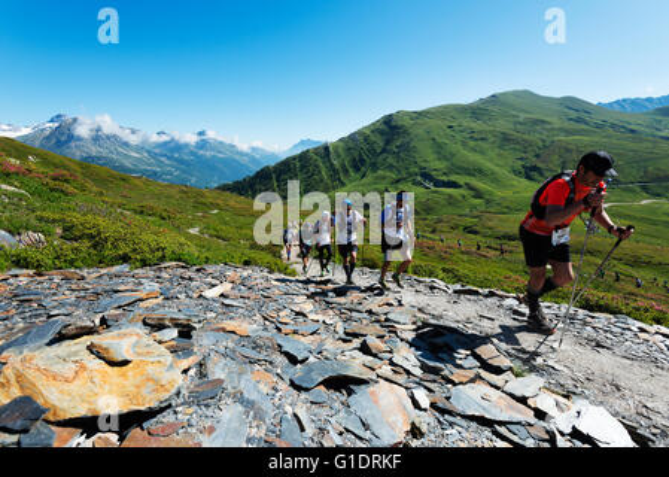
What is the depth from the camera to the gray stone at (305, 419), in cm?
339.8
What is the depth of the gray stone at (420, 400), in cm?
407.8
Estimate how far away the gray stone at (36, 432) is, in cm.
267.8
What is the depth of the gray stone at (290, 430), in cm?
323.1
